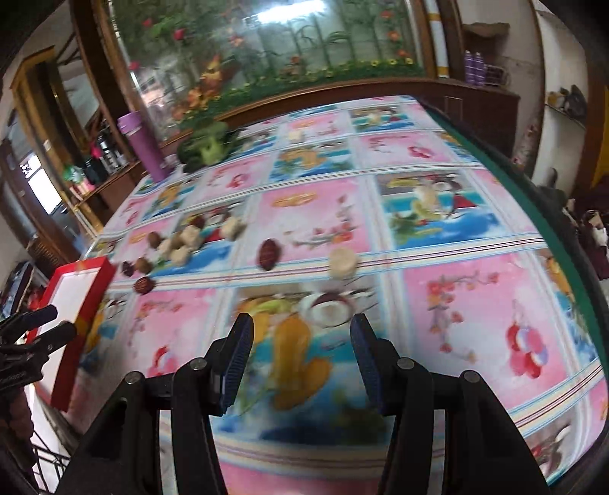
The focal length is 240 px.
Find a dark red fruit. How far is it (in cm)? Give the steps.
Location: (269, 253)
Endpoints: (258, 250), (280, 259)
Size in pixels = sqrt((280 - 258)^2 + (259 - 250)^2) = 24 px
True size: about 2.2 cm
Distance from the camera = focal length * true size / size in pixels = 240 * 2.2 / 24 = 22.0 cm
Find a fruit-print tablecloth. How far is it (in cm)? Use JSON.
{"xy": [457, 305], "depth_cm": 14.2}
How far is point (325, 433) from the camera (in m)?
0.11
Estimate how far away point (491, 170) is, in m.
0.23
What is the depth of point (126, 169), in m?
1.17
